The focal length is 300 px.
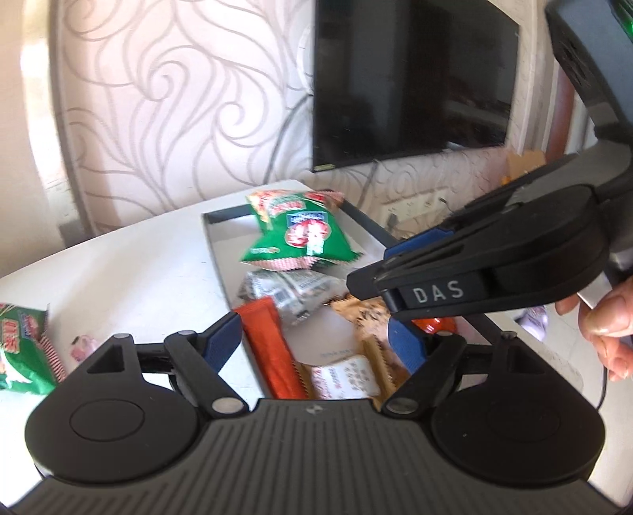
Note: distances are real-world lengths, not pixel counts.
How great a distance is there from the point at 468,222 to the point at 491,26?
37.86 inches

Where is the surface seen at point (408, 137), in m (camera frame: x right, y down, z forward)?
(0.230, -0.272, 0.669)

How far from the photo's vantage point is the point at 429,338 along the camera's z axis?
0.325 ft

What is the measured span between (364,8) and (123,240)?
22.86 inches

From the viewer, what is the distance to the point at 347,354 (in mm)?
218

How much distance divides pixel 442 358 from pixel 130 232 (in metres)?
0.428

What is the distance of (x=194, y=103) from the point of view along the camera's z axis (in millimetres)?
454

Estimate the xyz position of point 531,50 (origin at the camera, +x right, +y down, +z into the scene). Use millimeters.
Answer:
(1069, -973, 904)

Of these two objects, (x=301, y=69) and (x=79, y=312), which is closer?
(x=79, y=312)

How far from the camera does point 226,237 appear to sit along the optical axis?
348 millimetres

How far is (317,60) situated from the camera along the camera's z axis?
1.479 ft

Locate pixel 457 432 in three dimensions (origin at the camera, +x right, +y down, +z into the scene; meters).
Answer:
(0.027, 0.035, 0.044)

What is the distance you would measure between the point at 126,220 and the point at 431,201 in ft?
3.052

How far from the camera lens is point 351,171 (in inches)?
28.84

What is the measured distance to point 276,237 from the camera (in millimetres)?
257

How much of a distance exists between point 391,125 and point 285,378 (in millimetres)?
603

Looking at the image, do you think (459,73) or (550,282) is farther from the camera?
(459,73)

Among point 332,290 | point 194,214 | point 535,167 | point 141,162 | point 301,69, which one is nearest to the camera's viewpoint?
point 332,290

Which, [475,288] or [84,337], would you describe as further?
[84,337]

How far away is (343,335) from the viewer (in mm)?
234

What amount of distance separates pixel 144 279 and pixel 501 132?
1.215 metres

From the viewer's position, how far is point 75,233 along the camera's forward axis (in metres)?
0.380

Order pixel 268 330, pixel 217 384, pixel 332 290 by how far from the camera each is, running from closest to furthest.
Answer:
pixel 217 384 → pixel 268 330 → pixel 332 290
